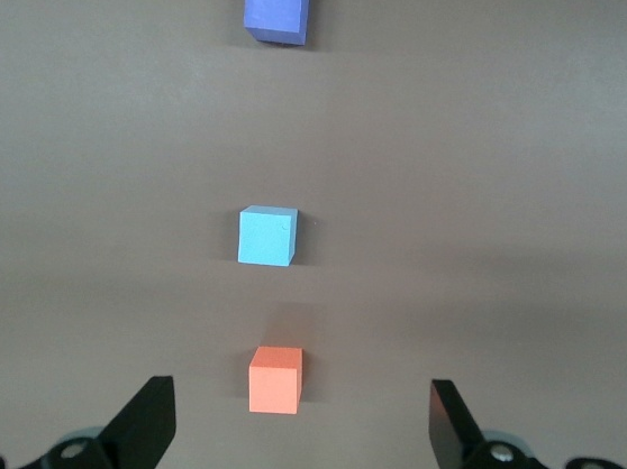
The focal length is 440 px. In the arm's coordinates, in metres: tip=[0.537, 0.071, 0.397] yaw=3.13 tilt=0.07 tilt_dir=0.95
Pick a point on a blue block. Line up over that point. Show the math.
Blue block: pixel (269, 228)
Where the gripper would land: (335, 223)
Offset right in the image ≈ -0.074 m
Offset up in the image ≈ 0.006 m
Image right, in the arm's axes = (cos(yaw), sin(yaw)) = (cos(3.13), sin(3.13)) = (-1.000, 0.012)
Image up, in the arm's axes = (-sin(yaw), cos(yaw)) = (-0.012, -1.000)
Move = offset right × image right + offset up × image up = -0.074 × (-1.000, 0.012) + 0.006 × (-0.012, -1.000) = (0.074, -0.007) m
New position = tip + move = (0.537, 0.071) + (0.074, -0.007) = (0.611, 0.064) m
Distance to move = √(0.074² + (-0.007)²) = 0.074 m
Lined up already (within 0.02 m)? 0.074 ≥ 0.02, so no
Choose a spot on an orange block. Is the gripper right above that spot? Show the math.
Orange block: pixel (276, 366)
Where the gripper would land: (335, 223)
Offset right in the image ≈ -0.075 m
Offset up in the image ≈ -0.174 m
Image right, in the arm's axes = (cos(yaw), sin(yaw)) = (cos(3.13), sin(3.13)) = (-1.000, 0.012)
Image up, in the arm's axes = (-sin(yaw), cos(yaw)) = (-0.012, -1.000)
Move = offset right × image right + offset up × image up = -0.075 × (-1.000, 0.012) + (-0.174) × (-0.012, -1.000) = (0.077, 0.173) m
New position = tip + move = (0.537, 0.071) + (0.077, 0.173) = (0.614, 0.244) m
Distance to move = √(0.077² + 0.173²) = 0.189 m
Lined up (within 0.02 m)? 0.189 ≥ 0.02, so no
